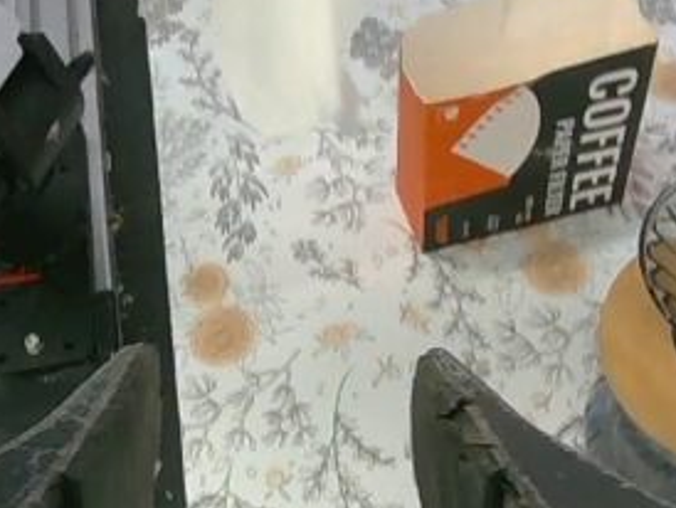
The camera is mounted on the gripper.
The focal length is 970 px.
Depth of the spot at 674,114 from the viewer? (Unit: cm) about 65.3 cm
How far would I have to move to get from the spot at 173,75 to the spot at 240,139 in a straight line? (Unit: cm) about 8.6 cm
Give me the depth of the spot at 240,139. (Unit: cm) about 66.3 cm
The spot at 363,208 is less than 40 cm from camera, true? no
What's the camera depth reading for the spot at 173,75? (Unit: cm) about 70.6 cm
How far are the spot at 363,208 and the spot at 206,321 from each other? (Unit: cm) about 12.6 cm
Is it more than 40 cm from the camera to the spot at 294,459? yes
